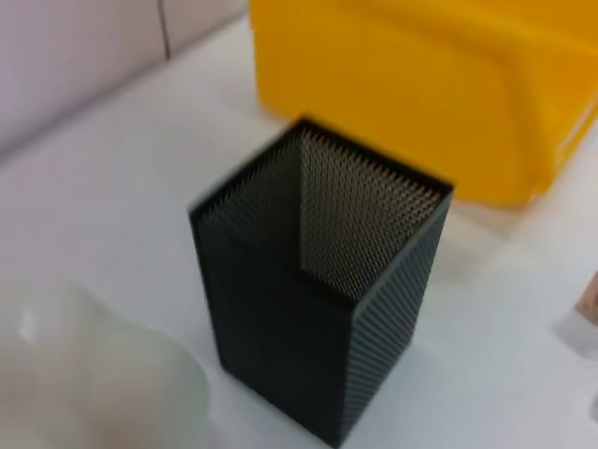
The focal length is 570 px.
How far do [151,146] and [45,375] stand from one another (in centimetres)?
18.2

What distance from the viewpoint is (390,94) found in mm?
338

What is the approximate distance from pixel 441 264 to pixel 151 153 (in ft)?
0.680

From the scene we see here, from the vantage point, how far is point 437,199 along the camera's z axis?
8.71 inches

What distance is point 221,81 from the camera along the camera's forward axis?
0.454 m

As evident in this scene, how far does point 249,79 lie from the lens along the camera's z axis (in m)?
0.457

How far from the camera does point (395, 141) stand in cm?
36.2

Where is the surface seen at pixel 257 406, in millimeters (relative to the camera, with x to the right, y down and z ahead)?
(-17, 86, 274)

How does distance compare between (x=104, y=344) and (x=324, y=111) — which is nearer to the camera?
(x=104, y=344)

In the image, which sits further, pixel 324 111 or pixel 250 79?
pixel 250 79

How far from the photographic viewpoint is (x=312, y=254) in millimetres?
300

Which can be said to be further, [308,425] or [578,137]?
[578,137]

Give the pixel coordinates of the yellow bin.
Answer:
(448, 84)

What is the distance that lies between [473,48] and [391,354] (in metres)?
0.154

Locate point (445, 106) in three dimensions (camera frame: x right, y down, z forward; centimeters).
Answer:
(8.5, -6.7, 31.9)

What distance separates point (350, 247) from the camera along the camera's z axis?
0.277 meters

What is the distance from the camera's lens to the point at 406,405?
0.274 metres

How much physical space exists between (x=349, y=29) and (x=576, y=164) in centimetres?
18.7
